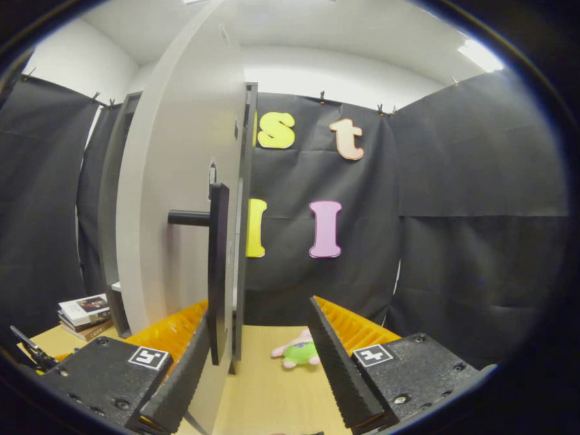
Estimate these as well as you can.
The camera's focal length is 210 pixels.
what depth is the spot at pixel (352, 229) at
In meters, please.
0.799 m
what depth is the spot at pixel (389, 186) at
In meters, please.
0.828 m
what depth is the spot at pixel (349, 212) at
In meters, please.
0.803 m
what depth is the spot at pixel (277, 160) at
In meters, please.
0.801 m
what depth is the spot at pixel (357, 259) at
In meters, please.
0.790 m
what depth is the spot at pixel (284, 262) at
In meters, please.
0.770 m
